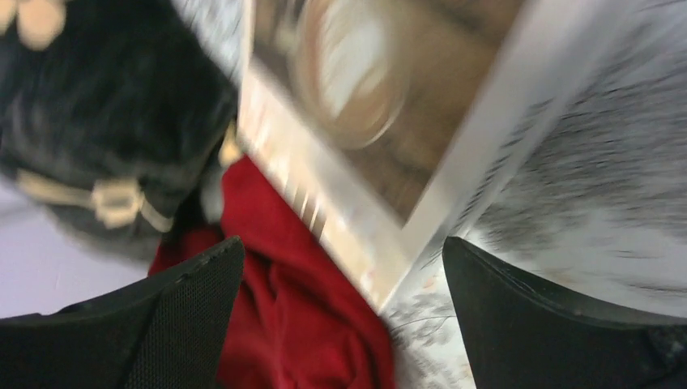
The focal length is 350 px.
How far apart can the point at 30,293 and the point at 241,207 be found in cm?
74.9

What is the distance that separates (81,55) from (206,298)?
0.33m

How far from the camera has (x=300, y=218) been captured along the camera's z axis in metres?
0.30

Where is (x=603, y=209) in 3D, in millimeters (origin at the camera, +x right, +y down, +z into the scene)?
(90, 4, 122)

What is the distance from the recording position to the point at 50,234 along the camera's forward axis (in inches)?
31.84

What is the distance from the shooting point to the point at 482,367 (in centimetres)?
10.7

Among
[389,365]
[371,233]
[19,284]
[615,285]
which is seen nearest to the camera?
[615,285]

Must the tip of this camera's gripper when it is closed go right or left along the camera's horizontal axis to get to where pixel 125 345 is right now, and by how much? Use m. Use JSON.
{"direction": "left", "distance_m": 0.043}

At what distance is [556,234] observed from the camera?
13.8cm

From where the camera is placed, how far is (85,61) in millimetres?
317

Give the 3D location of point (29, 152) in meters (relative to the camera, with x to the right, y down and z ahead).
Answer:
(-0.315, -0.046, 0.344)

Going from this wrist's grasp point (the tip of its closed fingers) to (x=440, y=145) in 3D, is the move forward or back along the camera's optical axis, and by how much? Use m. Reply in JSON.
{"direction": "back", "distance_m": 0.028}

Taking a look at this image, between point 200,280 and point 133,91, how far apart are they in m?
0.29

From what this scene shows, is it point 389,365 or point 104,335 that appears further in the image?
point 389,365

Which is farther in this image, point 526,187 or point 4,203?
point 4,203

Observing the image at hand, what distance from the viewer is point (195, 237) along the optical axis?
0.51 metres

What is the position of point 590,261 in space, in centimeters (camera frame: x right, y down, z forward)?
(9.2, 2.4, 13.1)

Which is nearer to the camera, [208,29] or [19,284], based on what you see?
[208,29]

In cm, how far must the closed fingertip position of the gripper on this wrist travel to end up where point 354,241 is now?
3.2

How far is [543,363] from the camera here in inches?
2.92

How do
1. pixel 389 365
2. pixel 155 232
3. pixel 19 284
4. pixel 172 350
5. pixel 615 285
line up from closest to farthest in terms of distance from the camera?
1. pixel 172 350
2. pixel 615 285
3. pixel 389 365
4. pixel 155 232
5. pixel 19 284

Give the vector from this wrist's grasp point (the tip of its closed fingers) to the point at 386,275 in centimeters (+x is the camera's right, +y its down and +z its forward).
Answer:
(2.0, 1.9, 2.0)

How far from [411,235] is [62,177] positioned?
0.38 metres

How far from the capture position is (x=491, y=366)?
3.97 inches

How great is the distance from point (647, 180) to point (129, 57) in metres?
0.39

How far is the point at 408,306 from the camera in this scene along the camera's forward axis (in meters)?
0.23

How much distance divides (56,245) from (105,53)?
0.71 meters
